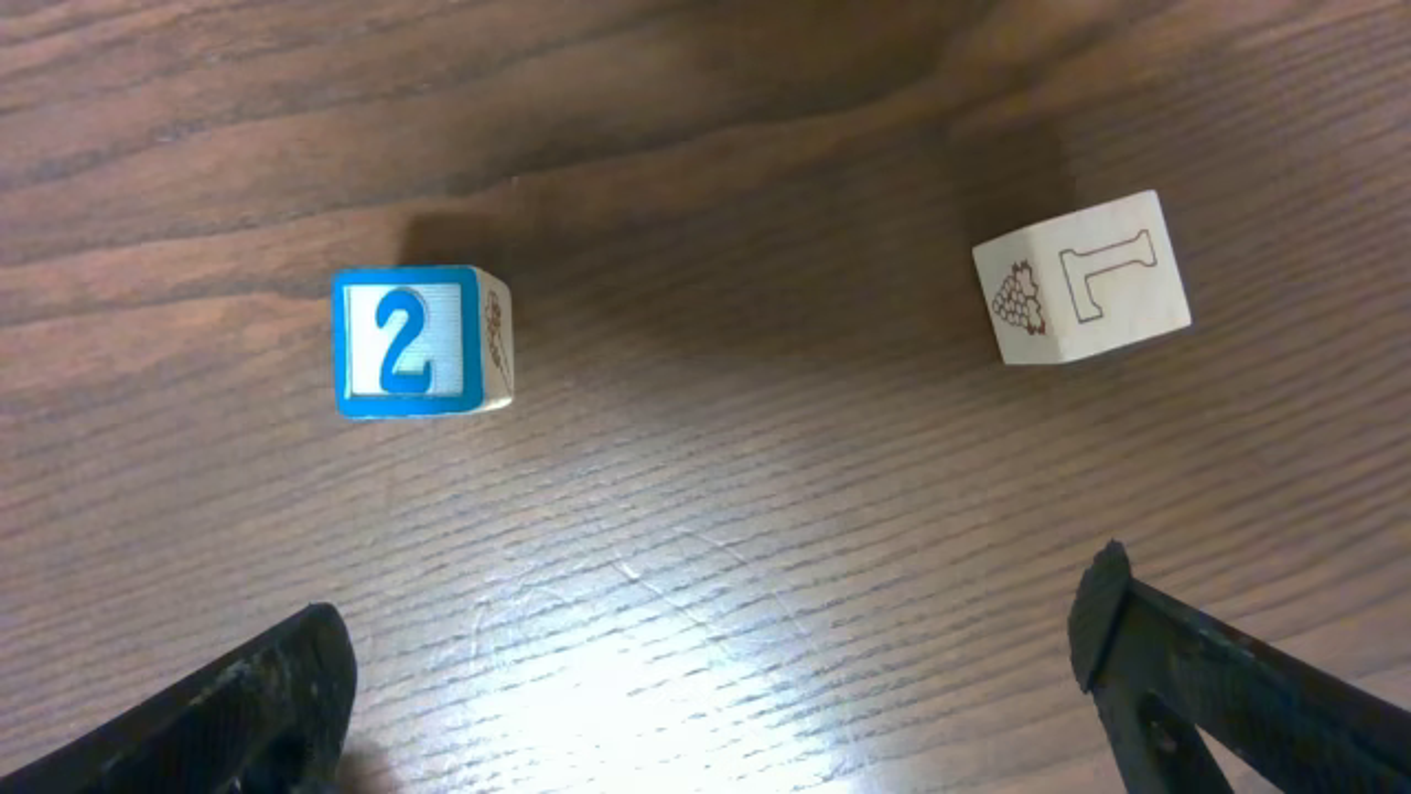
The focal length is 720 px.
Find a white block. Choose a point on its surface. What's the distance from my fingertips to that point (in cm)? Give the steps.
Where the fingertips would meet: pixel (697, 657), depth ≈ 9.5 cm
White block: pixel (1081, 276), depth ≈ 15.1 cm
Forward = object depth - fingertip depth = 15.1 - 9.5 = 5.6 cm
Right of the fingertips ≈ 8.1 cm
Down from the fingertips ≈ -6.0 cm
Total distance = √(forward² + right² + down²) = √(5.6² + 8.1² + (-6.0)²) = 11.5 cm
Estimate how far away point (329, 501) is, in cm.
17.4
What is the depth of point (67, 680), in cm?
17.1
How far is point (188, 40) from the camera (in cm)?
17.1
